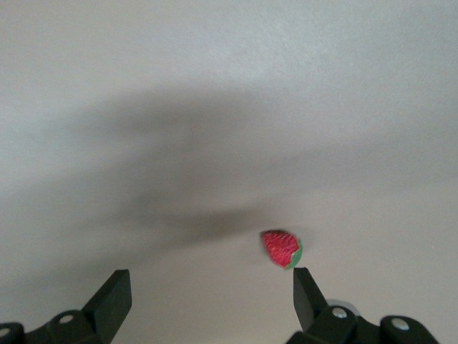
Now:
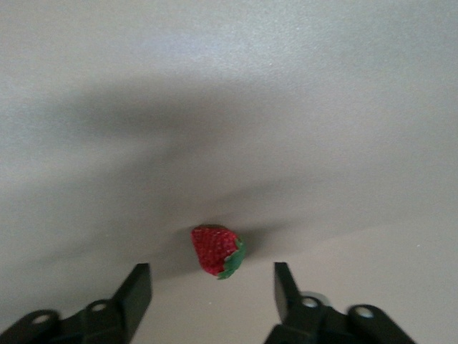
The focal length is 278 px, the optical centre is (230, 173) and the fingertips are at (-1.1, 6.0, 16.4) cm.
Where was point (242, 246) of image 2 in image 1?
[302, 246]
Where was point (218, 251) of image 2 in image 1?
[286, 250]
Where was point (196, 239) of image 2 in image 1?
[268, 241]
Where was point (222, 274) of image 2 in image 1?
[288, 266]
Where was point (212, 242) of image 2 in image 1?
[281, 243]
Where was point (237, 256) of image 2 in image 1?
[299, 253]
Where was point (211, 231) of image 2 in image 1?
[278, 235]
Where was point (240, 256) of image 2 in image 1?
[300, 252]
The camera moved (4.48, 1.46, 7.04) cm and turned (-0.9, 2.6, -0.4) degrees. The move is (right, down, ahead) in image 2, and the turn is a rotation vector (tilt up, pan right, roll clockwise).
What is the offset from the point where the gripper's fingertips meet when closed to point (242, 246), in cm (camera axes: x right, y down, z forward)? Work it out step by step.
Same point in image 1: (302, 246)
Lens distortion: small
Without the rotation = (302, 246) rotated by (0.9, -2.6, 0.4) degrees = (288, 241)
Disparity in x = 288 − 242 = 46 px
Pixels from centre = 288 − 230 = 58 px
Depth = (focal length × move right − pixels from centre × move ahead) / disparity = (278 × 4.48 − 58 × 7.04) / 46 = (1245.44 − 408.32) / 46 = 837.12 / 46 = 18.2 cm
Right of the camera = (x − centre x) × depth / focal length = (242 − 230) × 18.2 / 278 = 0.8 cm
Down from the camera = (y − centre y) × depth / focal length = (246 − 173) × 18.2 / 278 = 4.8 cm
From the fingertips = (right, down, depth) − fingertips = (0.8, 4.8, 18.2) − (-1.1, 6.0, 16.4) = (1.9, -1.2, 1.8) cm
Between the fingers? no
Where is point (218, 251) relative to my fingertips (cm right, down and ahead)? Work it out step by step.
Same point in image 1: (286, 250)
Lens distortion: small
Without the rotation = (286, 250) rotated by (0.9, -2.6, 0.4) degrees = (272, 245)
Disparity in x = 272 − 218 = 54 px
Pixels from centre = 272 − 230 = 42 px
Depth = (focal length × move right − pixels from centre × move ahead) / disparity = (278 × 4.48 − 42 × 7.04) / 54 = (1245.44 − 295.68) / 54 = 949.76 / 54 = 17.6 cm
Right of the camera = (x − centre x) × depth / focal length = (218 − 230) × 17.6 / 278 = -0.8 cm
Down from the camera = (y − centre y) × depth / focal length = (251 − 173) × 17.6 / 278 = 4.9 cm
From the fingertips = (right, down, depth) − fingertips = (-0.8, 4.9, 17.6) − (-1.1, 6.0, 16.4) = (0.3, -1.1, 1.2) cm
Between the fingers? maybe
